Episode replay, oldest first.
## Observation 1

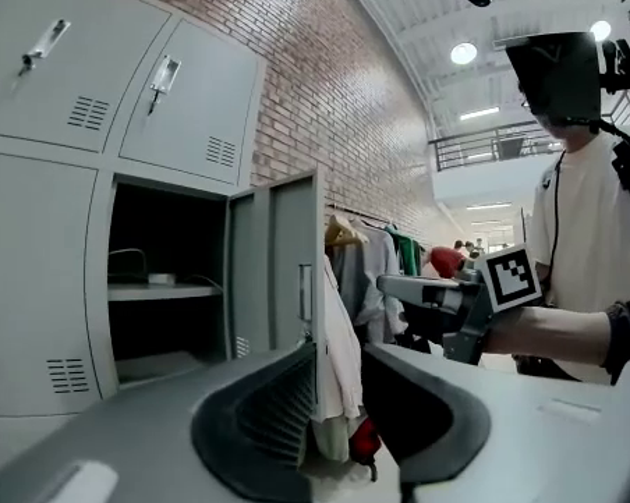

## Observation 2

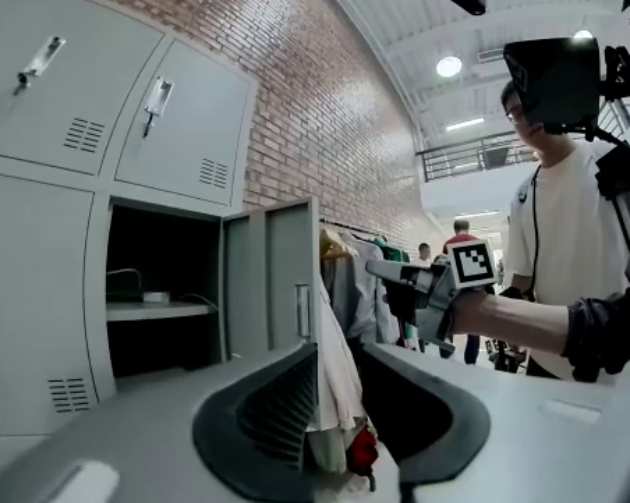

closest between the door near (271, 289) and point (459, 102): door near (271, 289)
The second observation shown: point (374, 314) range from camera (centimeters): 107.1
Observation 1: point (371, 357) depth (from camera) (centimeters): 8.7
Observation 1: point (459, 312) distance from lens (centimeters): 20.1
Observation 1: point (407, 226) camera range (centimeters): 228.9
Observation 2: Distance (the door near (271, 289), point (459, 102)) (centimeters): 515.6
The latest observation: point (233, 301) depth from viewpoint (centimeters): 45.7
